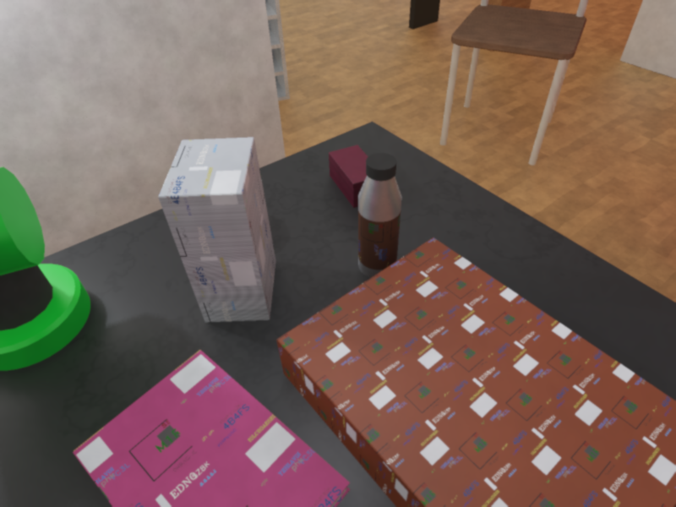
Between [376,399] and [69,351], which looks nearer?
[376,399]

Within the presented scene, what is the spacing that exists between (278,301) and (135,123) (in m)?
0.601

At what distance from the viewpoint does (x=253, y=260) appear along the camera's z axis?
17.44 inches

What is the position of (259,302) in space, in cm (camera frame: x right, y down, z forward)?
(-8.1, 5.0, 48.5)

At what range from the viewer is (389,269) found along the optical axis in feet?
1.555

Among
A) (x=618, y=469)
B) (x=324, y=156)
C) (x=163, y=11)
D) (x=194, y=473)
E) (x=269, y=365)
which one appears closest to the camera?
(x=618, y=469)

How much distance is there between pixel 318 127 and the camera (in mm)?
2217

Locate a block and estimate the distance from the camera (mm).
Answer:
(348, 171), 631 mm

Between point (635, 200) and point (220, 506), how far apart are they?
1876mm

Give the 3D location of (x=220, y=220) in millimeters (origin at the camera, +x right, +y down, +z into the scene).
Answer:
(-102, -29, 408)

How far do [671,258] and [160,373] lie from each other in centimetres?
166.0

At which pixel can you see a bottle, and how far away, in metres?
(378, 215), 0.479 metres

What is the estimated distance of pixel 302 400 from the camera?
1.440 feet

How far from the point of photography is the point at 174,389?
0.434m

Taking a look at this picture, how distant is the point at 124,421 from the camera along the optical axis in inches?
16.27

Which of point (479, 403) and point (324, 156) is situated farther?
point (324, 156)

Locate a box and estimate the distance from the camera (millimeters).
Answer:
[221, 227], 414 millimeters

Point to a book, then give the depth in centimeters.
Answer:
(205, 449), 39.3 centimeters

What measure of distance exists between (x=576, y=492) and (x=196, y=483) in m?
0.281

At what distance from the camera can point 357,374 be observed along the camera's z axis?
390 mm

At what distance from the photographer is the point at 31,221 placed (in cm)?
45.5
